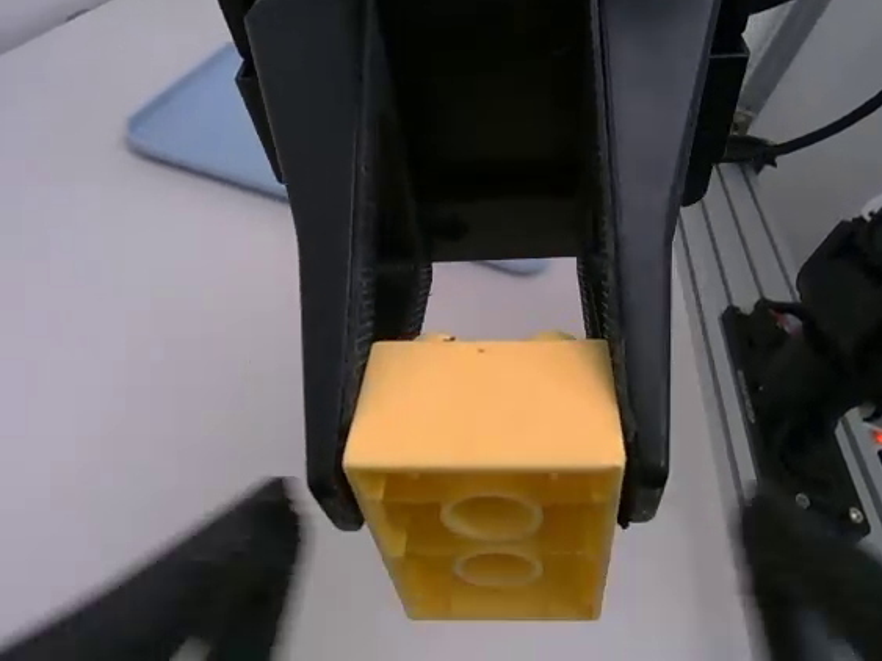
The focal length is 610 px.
Input: How wide do my fingers need to spread to hold the block (cm)?
Output: The block: about 3.0 cm.
Input: Depth of the block from the viewer (cm)?
Output: 7.1 cm from the camera.
